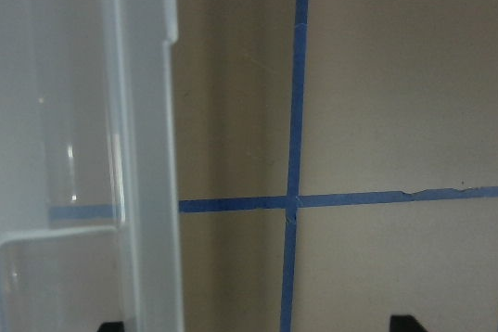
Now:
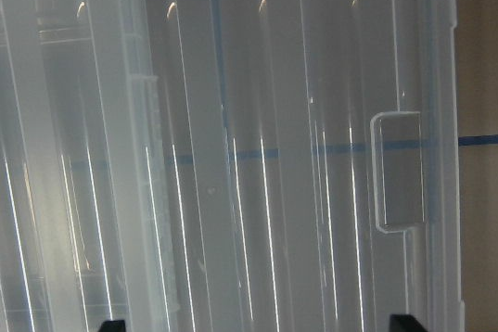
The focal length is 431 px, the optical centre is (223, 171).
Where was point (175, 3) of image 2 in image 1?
out of view
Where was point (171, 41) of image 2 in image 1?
out of view
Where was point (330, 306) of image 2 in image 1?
out of view
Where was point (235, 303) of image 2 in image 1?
out of view
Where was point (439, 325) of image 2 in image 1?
out of view
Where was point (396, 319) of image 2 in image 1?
on the gripper
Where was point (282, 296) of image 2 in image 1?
out of view
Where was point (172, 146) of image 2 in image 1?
out of view
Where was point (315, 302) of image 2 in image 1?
out of view
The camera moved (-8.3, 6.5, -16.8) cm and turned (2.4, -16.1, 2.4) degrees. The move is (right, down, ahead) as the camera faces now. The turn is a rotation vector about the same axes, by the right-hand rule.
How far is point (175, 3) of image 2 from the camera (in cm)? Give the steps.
Match in image 1: out of view, so can't triangulate
Depth ≈ 46.2 cm
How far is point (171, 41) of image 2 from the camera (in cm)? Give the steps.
Match in image 1: out of view, so can't triangulate
Depth ≈ 46.8 cm
